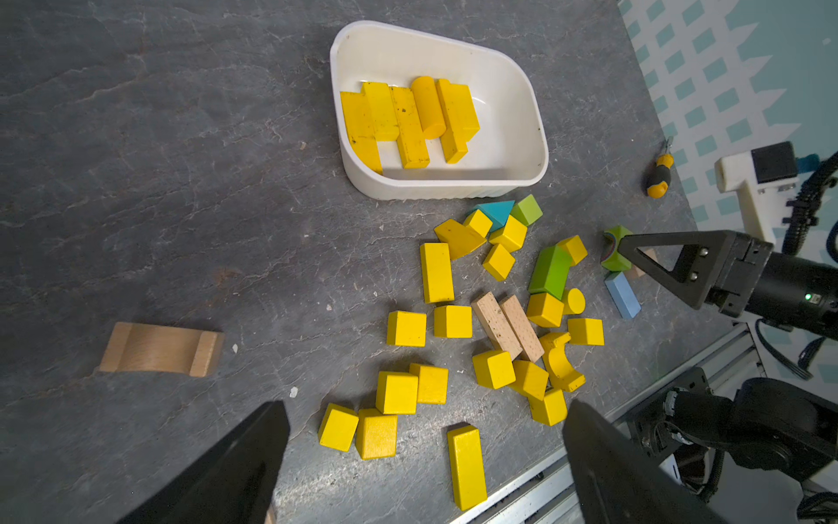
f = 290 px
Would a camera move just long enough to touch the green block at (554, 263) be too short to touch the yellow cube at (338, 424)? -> No.
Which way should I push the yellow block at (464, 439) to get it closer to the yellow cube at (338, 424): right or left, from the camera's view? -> Left.
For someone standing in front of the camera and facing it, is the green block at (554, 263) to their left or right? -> Left.
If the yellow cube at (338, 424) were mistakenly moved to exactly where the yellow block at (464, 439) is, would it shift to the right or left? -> Right.
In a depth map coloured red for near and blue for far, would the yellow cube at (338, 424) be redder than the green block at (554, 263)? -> Yes.
